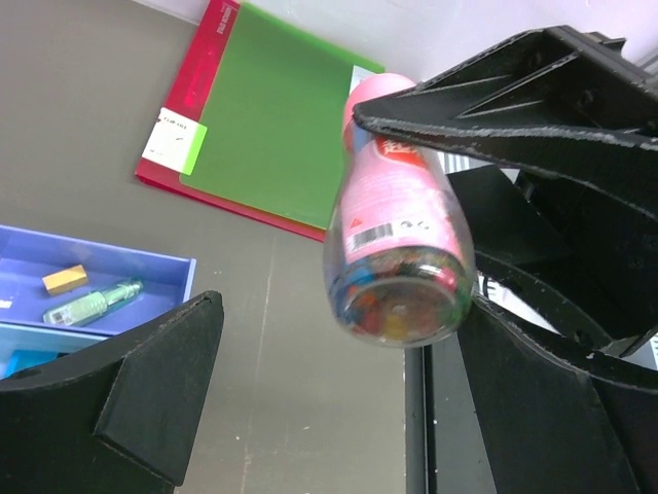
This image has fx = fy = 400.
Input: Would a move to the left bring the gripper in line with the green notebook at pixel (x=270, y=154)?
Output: yep
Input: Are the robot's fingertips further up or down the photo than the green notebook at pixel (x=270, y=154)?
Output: down
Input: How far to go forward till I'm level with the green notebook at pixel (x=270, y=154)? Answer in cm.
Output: approximately 33.7 centimeters
